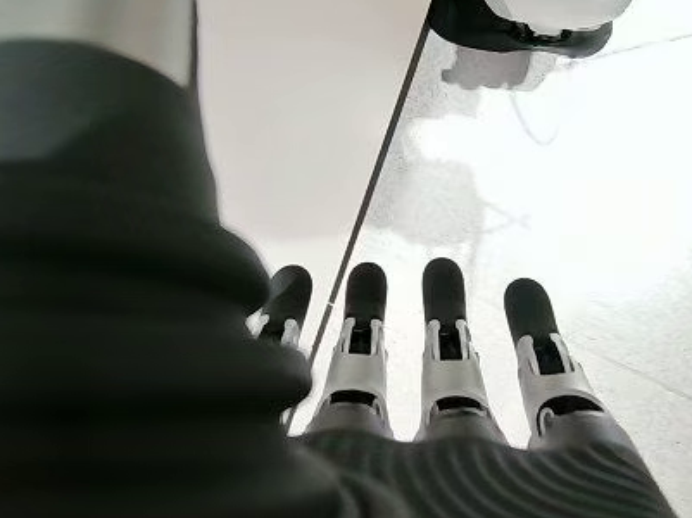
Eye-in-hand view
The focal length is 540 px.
Is the surface at (682, 132) nearer the camera than the surface at (311, 11) is?
nope

In three-dimensional space, how far apart are the surface at (682, 132) and the surface at (592, 57)? Report lengths in centimetres. Leave out the unit.
11.4

Estimate how far from the lens the surface at (437, 142) is. Report lengths in centimetres. Leave out the unit.
59.1

Distance from camera to the surface at (642, 189): does it exceed 70 cm?
nope

Report the depth value at the surface at (592, 57). Report lengths in centimetres. Leave out the unit.
52.1

Depth of the surface at (663, 263) from the viewer? Report lengths in centimetres. Leave out the unit.
54.4

If I'm looking through this camera, how far away is the surface at (604, 387)? Report lengths in centimetres. Leave out the unit.
58.9

